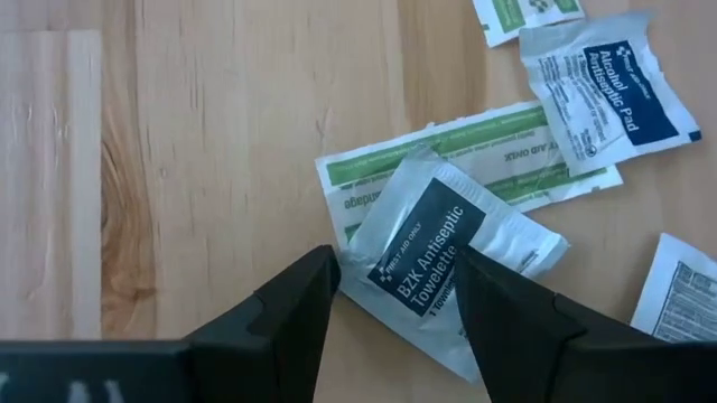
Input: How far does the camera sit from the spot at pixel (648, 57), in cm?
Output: 12 centimetres.
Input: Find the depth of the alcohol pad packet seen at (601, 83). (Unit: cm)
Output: 12 centimetres.
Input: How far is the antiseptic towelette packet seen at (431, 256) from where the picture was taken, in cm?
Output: 11 centimetres.
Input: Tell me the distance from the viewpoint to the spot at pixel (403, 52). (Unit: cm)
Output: 12 centimetres.
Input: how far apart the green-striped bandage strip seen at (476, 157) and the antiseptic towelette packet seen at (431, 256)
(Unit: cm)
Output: 4 centimetres.
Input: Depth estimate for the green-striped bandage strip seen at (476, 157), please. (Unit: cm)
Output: 12 centimetres.
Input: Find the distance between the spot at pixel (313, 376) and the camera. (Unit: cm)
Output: 9 centimetres.
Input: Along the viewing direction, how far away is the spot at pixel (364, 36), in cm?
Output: 12 centimetres.
